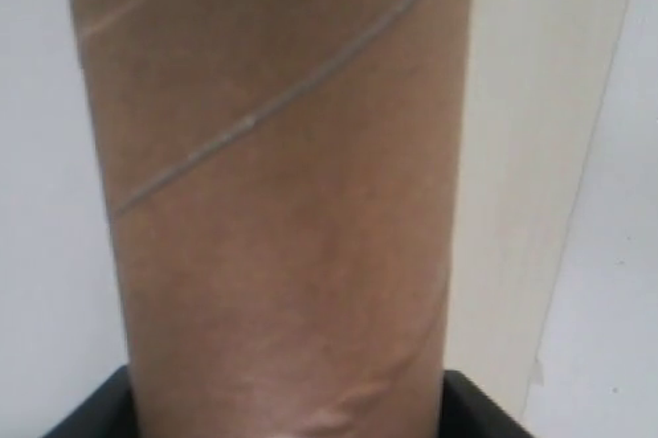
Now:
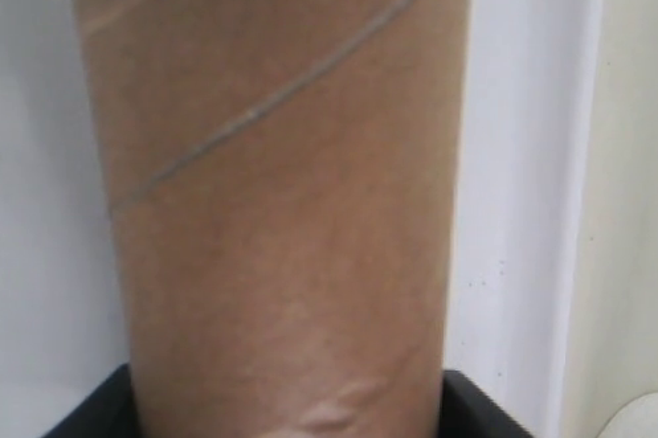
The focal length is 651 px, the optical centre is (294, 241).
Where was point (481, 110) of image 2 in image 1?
hidden
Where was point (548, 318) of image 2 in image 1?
hidden
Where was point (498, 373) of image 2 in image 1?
hidden
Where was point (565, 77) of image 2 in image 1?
hidden
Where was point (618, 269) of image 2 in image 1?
hidden
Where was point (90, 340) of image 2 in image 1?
out of view
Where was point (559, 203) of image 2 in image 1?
hidden
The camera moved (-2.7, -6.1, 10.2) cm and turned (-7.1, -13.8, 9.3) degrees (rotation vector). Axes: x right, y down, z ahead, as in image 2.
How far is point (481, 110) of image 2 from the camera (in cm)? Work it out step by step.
Same point in image 1: hidden, so can't triangulate
Estimated depth ≈ 17.1 cm
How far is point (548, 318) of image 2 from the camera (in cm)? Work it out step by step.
Same point in image 1: hidden, so can't triangulate
Estimated depth ≈ 20.6 cm
